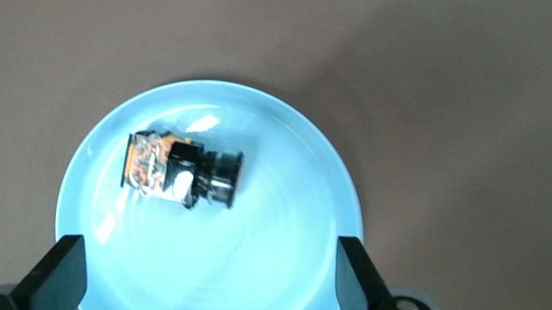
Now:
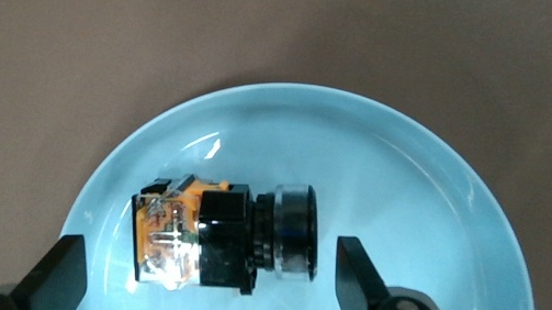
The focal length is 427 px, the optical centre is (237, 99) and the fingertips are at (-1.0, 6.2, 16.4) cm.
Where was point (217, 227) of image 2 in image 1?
[178, 164]
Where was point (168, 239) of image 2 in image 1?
[146, 165]
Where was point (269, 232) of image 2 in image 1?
[209, 174]
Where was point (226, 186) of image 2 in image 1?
[189, 141]
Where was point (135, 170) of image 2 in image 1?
[133, 120]
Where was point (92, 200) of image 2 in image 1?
[101, 133]
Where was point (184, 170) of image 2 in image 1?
[165, 126]
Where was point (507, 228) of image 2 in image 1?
[353, 197]
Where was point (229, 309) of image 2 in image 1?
[177, 216]
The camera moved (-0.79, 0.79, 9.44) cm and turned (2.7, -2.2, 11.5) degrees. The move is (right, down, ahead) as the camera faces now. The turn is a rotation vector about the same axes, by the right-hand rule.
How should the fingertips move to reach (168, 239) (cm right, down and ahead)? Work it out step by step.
In image 1: (146, 165)
Lens distortion: small
Corrected for the turn = (146, 165) rotated by (-2.7, 2.2, -11.5) degrees = (179, 200)
Parallax in y = 200 − 239 = -39 px
Pixels from centre = 200 − 99 = 101 px
Depth = (focal length × move down − pixels from centre × move ahead) ÷ parallax = (427 × 0.79 − 101 × 9.44) ÷ (-39) = (337.33 − 953.44) ÷ (-39) = -616.11 ÷ (-39) = 15.8 cm
Right of the camera = (x − centre x) × depth ÷ focal length = (168 − 237) × 15.8 ÷ 427 = -2.6 cm
Down from the camera = (y − centre y) × depth ÷ focal length = (239 − 99) × 15.8 ÷ 427 = 5.2 cm
Offset = (right, down, depth) − fingertips = (-2.6, 5.2, 15.8) − (-1.0, 6.2, 16.4) = (-1.6, -1.0, -0.6) cm
Is that point where the fingertips would close? maybe
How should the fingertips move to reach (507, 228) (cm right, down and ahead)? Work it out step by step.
In image 1: (353, 197)
Lens distortion: small
Corrected for the turn = (353, 197) rotated by (-2.7, 2.2, -11.5) degrees = (392, 192)
Parallax in x = 392 − 507 = -115 px
Pixels from centre = 392 − 237 = 155 px
Depth = (focal length × move right − pixels from centre × move ahead) ÷ parallax = (427 × (-0.79) − 155 × 9.44) ÷ (-115) = (-337.33 − 1463.2) ÷ (-115) = -1800.53 ÷ (-115) = 15.7 cm
Right of the camera ≈ 10.1 cm
Down from the camera ≈ 4.8 cm
Offset = (right, down, depth) − fingertips = (10.1, 4.8, 15.7) − (-1.0, 6.2, 16.4) = (11.1, -1.4, -0.7) cm
Is that point where the fingertips would close? no
